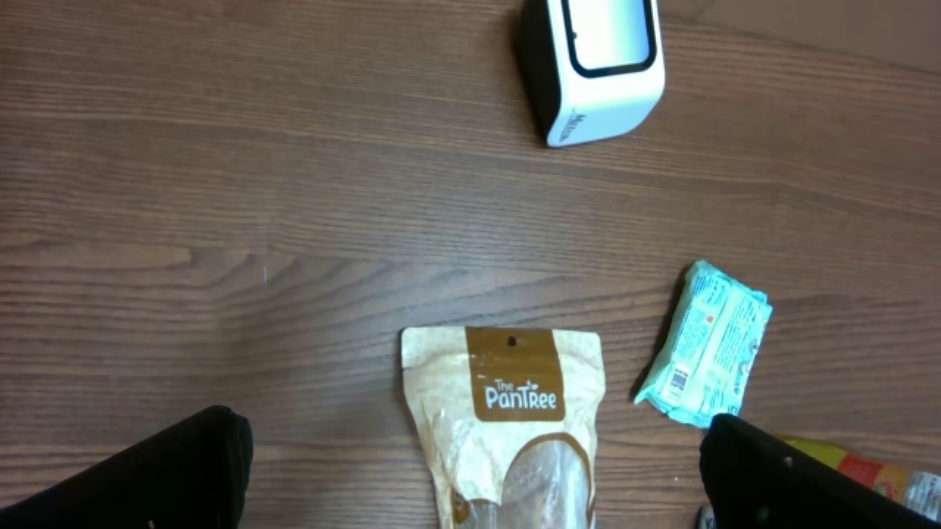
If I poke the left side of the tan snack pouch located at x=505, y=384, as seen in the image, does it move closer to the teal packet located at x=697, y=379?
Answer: Yes
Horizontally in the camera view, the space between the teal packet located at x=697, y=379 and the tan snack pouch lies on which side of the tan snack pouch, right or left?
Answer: Right
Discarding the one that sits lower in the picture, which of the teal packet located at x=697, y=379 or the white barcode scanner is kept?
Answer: The white barcode scanner
